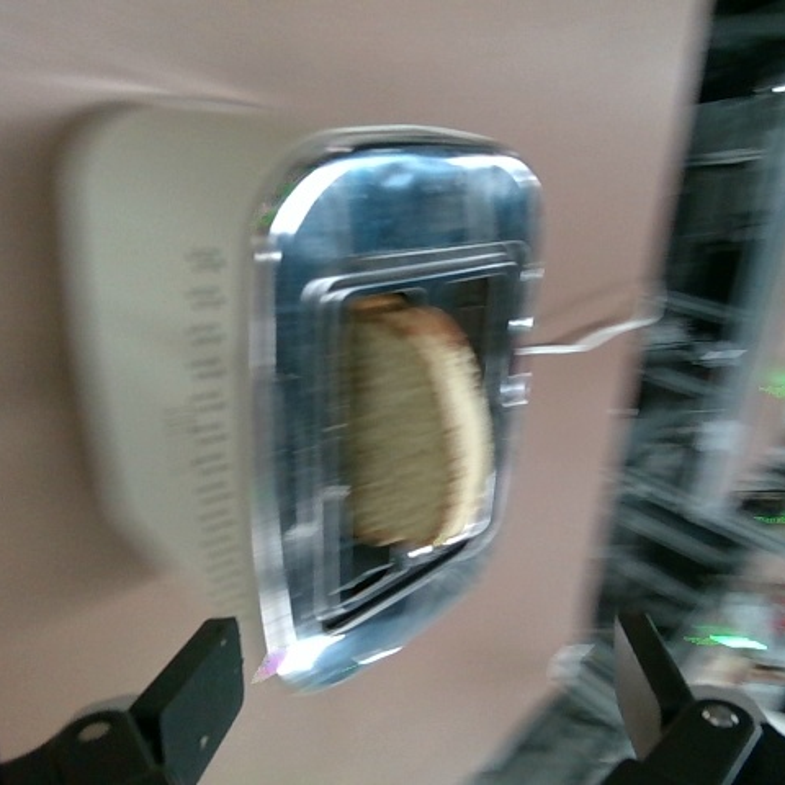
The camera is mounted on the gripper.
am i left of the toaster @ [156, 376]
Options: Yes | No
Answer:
No
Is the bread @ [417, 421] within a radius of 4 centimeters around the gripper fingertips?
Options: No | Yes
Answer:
No
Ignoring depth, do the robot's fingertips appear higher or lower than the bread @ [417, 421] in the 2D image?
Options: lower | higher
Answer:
lower
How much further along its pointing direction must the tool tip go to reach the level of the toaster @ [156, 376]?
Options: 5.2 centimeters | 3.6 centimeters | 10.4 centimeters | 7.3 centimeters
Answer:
10.4 centimeters
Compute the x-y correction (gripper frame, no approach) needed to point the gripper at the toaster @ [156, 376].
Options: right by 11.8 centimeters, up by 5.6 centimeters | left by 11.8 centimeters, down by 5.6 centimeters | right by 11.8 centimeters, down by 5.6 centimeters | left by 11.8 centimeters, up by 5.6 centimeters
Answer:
left by 11.8 centimeters, up by 5.6 centimeters
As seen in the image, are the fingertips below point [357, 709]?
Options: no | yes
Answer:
no
